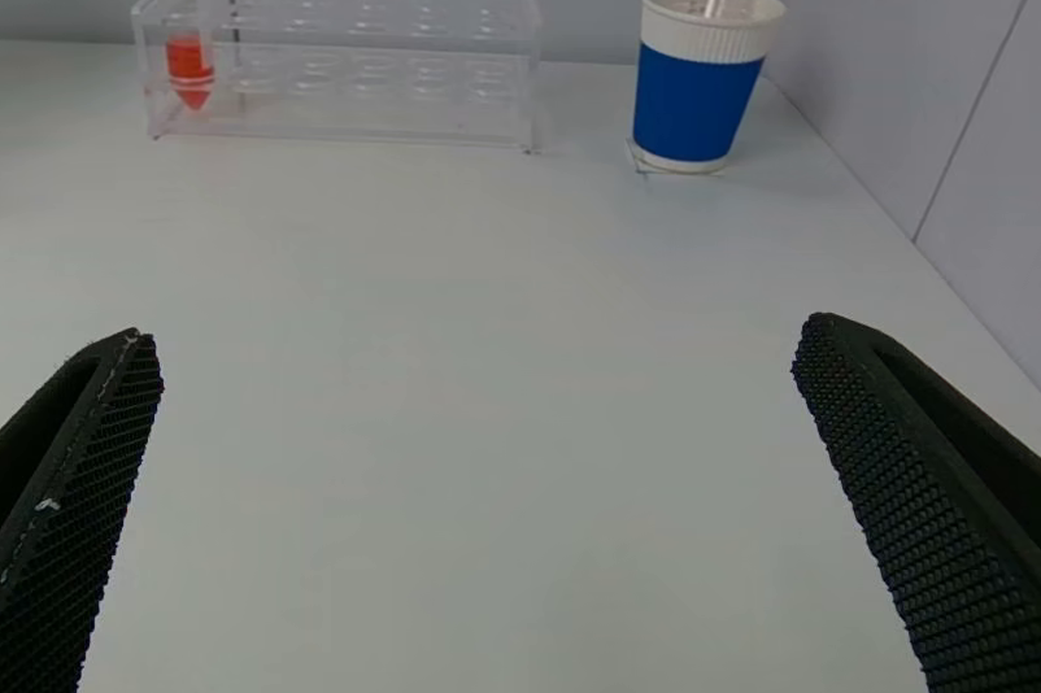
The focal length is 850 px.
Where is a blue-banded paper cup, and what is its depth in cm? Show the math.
Pixel: (702, 52)
Edge pixels: (700, 172), (712, 16)
Size in the image = √((712 − 700)² + (172 − 16)²) = 156 px
Physical size ≈ 9.0 cm
Distance from the camera = focal length × physical size ÷ size in the image = 850 × 9.0 ÷ 156 = 49.0 cm
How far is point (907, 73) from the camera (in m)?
0.457
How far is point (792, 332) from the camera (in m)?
0.376
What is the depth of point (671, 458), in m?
0.310
